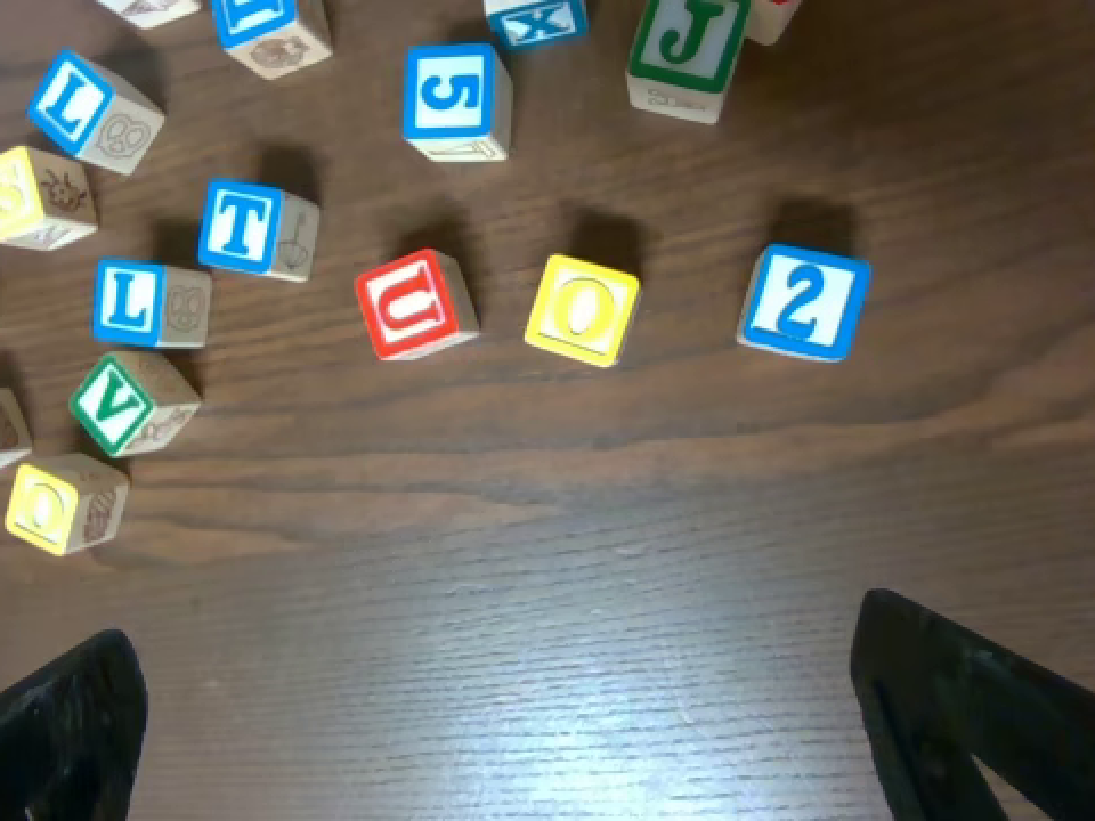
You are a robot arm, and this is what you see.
[request] If the frame were rotated by two half-turns, where would the yellow-topped cube at pixel (28,183) sit relative to the yellow block at pixel (585,304), right or left?
[reply] Left
[request] Which way would a fan aimed from the yellow-topped cube at pixel (28,183) at the yellow block at pixel (585,304) push the air, left or right as seen by the camera?
[reply] Right
